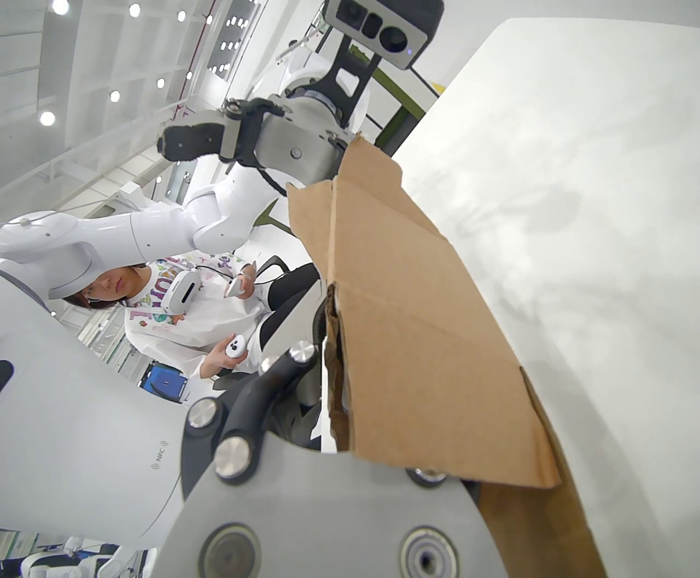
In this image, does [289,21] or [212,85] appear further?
[212,85]

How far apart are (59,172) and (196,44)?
3.62m

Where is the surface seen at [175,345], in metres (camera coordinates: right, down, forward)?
(-0.549, 0.232, 0.844)

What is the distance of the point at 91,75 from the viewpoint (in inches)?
139.05

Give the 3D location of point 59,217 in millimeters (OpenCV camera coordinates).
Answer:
(-454, -92, 389)

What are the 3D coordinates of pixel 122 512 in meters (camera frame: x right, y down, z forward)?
(-0.306, 0.333, 0.323)

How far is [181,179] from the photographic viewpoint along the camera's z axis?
5.45 metres

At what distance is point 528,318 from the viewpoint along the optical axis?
8.36 inches

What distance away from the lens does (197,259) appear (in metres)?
0.94

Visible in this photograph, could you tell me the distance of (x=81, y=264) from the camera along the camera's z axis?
426 millimetres

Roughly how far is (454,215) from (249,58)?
6.36 metres

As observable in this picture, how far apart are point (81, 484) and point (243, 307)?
65.1 centimetres

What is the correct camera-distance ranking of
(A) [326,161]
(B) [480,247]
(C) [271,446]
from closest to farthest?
(C) [271,446]
(A) [326,161]
(B) [480,247]

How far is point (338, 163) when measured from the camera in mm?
189

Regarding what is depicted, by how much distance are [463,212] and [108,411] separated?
552 mm

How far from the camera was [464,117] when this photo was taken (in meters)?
0.39

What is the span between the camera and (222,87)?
5.37m

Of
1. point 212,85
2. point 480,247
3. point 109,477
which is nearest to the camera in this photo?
point 480,247

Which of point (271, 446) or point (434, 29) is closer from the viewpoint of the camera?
point (271, 446)

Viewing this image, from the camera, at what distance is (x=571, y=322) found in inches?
7.25

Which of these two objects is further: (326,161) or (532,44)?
(532,44)

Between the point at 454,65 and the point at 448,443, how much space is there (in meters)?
2.09

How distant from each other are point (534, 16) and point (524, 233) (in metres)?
1.65
